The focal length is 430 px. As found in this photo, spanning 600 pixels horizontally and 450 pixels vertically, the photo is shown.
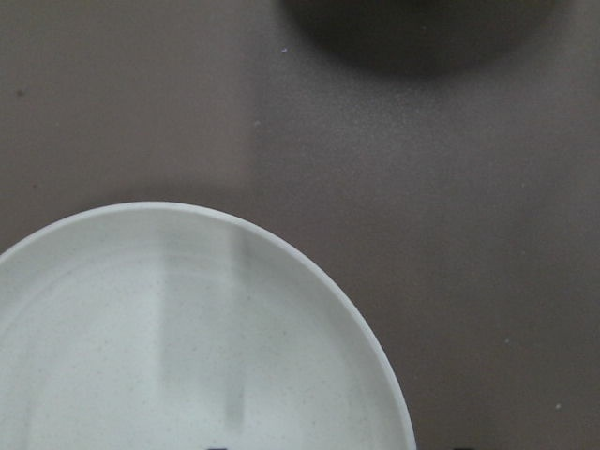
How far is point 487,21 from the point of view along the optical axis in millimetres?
193

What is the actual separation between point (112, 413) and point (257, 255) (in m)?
0.09

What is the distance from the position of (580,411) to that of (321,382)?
0.10m

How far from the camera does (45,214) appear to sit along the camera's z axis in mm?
203

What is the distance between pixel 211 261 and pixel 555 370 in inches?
5.73

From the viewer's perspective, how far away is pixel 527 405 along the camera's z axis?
0.17 metres

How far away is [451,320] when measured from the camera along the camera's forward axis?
0.18 metres

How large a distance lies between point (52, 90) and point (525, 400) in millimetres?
253

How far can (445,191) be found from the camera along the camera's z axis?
185 mm

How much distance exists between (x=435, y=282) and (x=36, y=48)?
0.727 ft

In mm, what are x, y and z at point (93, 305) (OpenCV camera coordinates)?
(-91, 36, 189)

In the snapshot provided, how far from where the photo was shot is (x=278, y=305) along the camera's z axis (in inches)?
7.12

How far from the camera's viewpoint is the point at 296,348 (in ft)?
0.59

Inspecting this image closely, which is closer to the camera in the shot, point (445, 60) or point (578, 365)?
point (578, 365)

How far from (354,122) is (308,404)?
0.12m

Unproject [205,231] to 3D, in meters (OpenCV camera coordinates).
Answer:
(-0.039, 0.003, 0.176)

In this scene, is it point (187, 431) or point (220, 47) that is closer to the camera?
point (187, 431)

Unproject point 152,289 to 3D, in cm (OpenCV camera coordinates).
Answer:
(-6.5, 2.9, 18.9)

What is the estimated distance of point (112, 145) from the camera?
0.668 feet

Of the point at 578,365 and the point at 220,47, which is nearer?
the point at 578,365

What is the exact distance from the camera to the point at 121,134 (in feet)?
0.67
